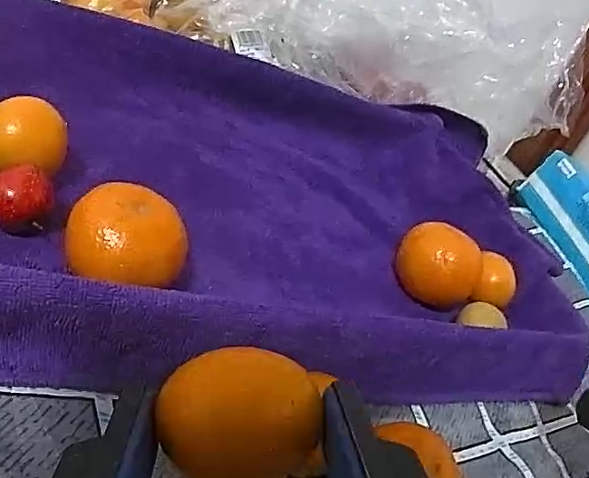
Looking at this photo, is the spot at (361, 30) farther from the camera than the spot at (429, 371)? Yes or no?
yes
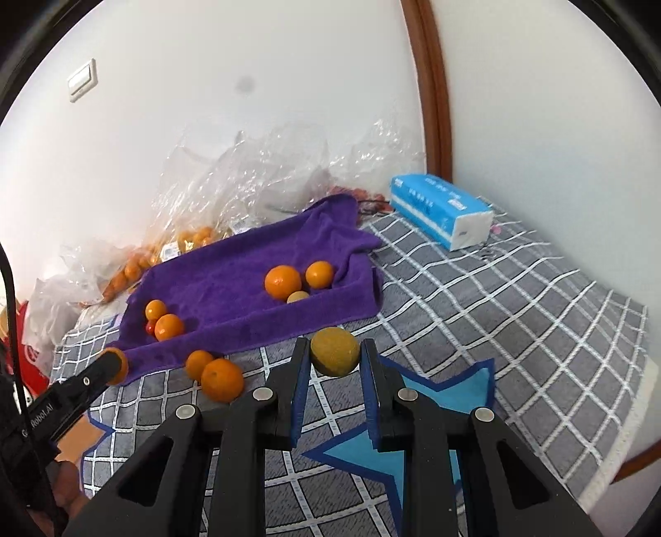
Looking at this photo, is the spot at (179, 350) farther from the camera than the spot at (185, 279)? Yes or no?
no
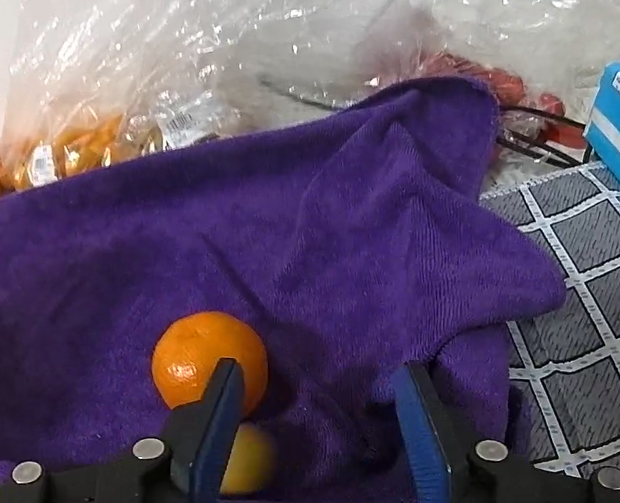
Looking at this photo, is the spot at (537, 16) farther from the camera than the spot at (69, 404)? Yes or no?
yes
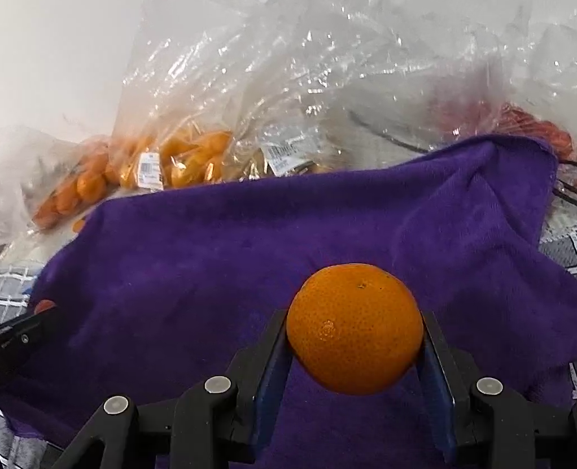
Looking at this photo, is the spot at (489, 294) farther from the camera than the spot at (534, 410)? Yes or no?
yes
